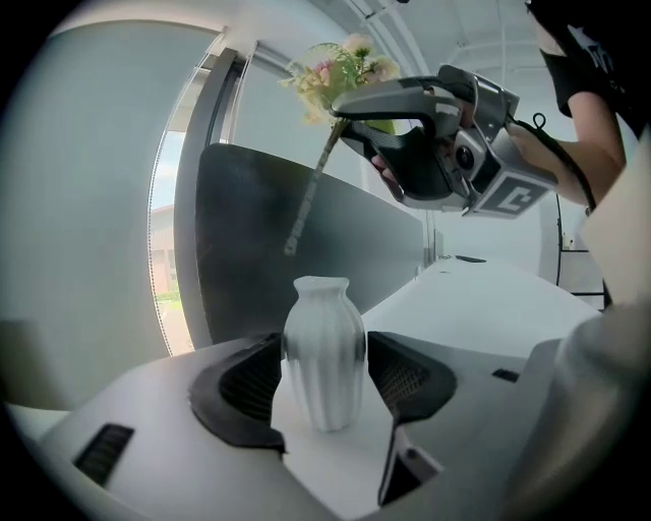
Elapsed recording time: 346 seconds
Operator: Tell me how far it is between the white ribbed vase at (322, 351) and the spot at pixel (256, 174). Measure in centimeters. Answer in JSON.
Robot: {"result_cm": 15.4}
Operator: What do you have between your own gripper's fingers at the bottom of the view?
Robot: A white vase with vertical ribs is between my gripper's two black fingers.
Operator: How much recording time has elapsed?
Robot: The elapsed recording time is 346 seconds.
Operator: Give me the depth of the spot at pixel (277, 280). Measure in centimeters. Answer in JSON.
Robot: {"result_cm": 14.6}
Operator: At what distance from the camera does the white ribbed vase at (322, 351) appear? Measure in centimeters. Answer in JSON.
Robot: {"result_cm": 7.5}
Operator: Which is at a greater distance from the camera, the spot at pixel (327, 375) or the spot at pixel (256, 174)? Answer in JSON.
Robot: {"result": "spot at pixel (256, 174)"}
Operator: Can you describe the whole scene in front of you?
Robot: A white ribbed vase stands between my black gripper fingers over a white table. Above it, a person's arm works a second hand-held gripper that holds a bunch of pale flowers by the stems. Behind them are a dark panel, window shades and a narrow strip of window showing the outdoors.
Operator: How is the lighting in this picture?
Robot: Bright, with daylight at the window
